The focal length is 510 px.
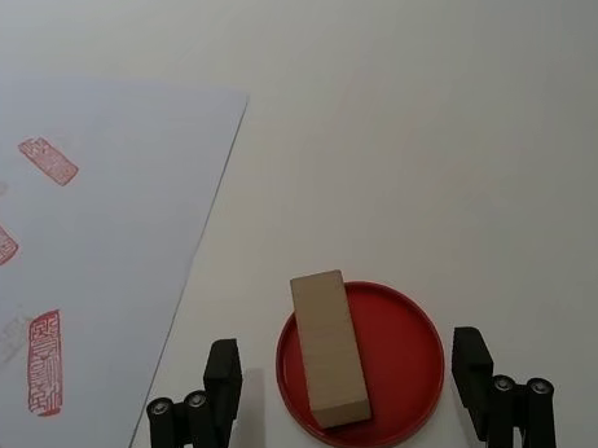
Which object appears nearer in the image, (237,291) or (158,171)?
(237,291)

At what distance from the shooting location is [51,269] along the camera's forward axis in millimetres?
231

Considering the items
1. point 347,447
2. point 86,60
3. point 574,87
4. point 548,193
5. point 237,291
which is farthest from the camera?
point 86,60

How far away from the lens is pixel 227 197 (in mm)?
250

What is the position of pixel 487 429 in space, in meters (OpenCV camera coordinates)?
(0.054, 0.059, 0.142)

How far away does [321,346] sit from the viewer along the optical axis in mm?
170

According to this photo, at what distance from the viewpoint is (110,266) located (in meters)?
0.23

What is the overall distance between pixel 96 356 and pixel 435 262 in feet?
0.49

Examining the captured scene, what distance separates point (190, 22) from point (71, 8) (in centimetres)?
7.9

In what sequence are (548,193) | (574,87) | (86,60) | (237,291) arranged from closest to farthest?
1. (237,291)
2. (548,193)
3. (574,87)
4. (86,60)

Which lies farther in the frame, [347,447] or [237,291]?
[237,291]

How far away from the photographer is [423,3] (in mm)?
321

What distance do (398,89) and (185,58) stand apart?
12.6cm

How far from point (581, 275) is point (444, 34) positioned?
16.7 centimetres

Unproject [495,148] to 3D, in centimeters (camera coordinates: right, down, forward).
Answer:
(10.3, -4.0, 26.1)

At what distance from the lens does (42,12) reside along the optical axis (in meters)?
0.33

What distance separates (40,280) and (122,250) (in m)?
0.04

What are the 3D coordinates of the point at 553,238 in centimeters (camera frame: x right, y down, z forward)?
(12.0, 0.7, 23.2)

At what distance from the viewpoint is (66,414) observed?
19.7 cm

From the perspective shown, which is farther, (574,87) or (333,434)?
(574,87)

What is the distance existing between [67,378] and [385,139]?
18.2cm

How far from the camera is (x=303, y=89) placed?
28.7 cm

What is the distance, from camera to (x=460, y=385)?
6.37 inches
